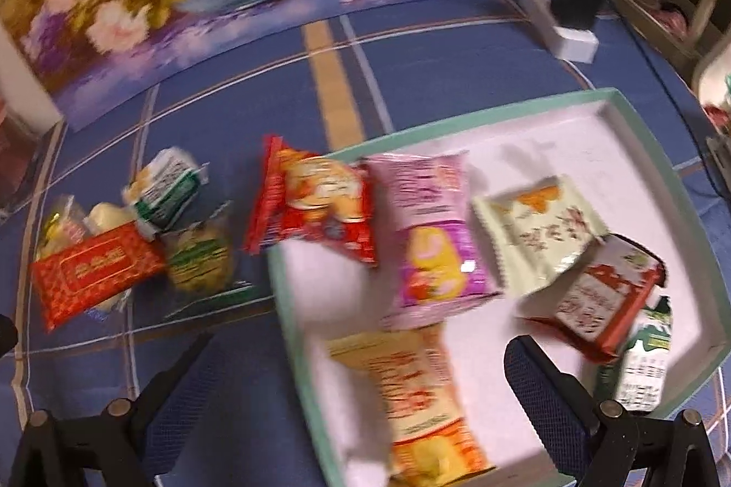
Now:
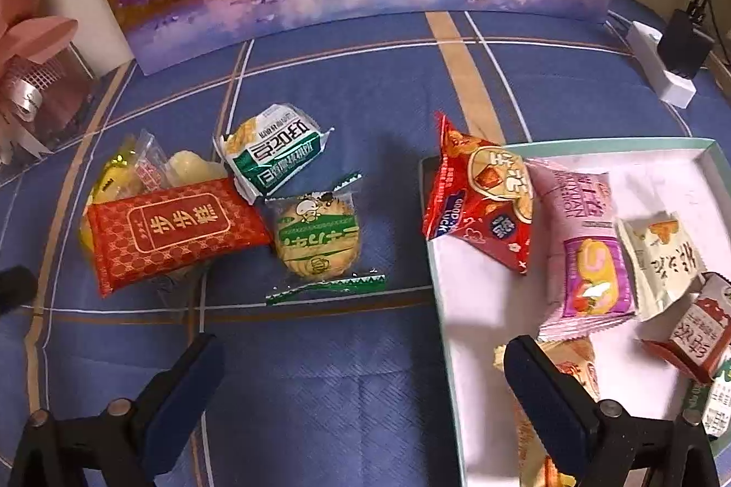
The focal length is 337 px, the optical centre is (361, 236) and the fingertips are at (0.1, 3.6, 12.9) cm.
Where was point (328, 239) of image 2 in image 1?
[202, 262]
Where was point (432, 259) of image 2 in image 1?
[272, 270]
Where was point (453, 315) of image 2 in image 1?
[310, 314]
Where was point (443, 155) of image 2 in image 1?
[270, 174]
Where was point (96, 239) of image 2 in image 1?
[39, 289]
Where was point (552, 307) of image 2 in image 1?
[391, 298]
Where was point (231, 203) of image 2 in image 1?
[134, 243]
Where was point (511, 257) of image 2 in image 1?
[355, 254]
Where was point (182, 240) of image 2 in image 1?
[99, 279]
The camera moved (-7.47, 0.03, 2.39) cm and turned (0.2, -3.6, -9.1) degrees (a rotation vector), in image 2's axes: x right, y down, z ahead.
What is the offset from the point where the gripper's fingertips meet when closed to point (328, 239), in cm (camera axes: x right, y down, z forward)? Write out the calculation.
Match in image 1: (202, 262)
Lens distortion: too large to triangulate
Estimated depth ≈ 18.7 cm
Right of the camera = (x - centre x) * depth / focal length = (328 - 361) * 18.7 / 337 = -1.8 cm
Down from the camera = (y - centre y) * depth / focal length = (239 - 236) * 18.7 / 337 = 0.2 cm
Offset = (right, down, depth) - fingertips = (-1.8, 0.2, 18.7) - (0.1, 3.6, 12.9) = (-1.9, -3.4, 5.8) cm
Between the fingers? no
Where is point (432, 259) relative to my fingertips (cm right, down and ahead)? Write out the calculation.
Match in image 1: (272, 270)
Lens distortion: small
With the camera's turn undone = (272, 270) rotated by (-0.2, 3.6, 9.1) degrees = (290, 258)
Shift in x = 290 - 432 = -142 px
Pixels from centre = 290 - 361 = -71 px
Depth = (focal length * move right - pixels from centre * move ahead) / shift = (337 * (-7.47) - (-71) * 2.39) / (-142) = (-2517.39 - (-169.69)) / (-142) = -2347.7 / (-142) = 16.5 cm
Right of the camera = (x - centre x) * depth / focal length = (432 - 361) * 16.5 / 337 = 3.5 cm
Down from the camera = (y - centre y) * depth / focal length = (259 - 236) * 16.5 / 337 = 1.1 cm
Offset = (right, down, depth) - fingertips = (3.5, 1.1, 16.5) - (0.1, 3.6, 12.9) = (3.4, -2.5, 3.6) cm
Between the fingers? no
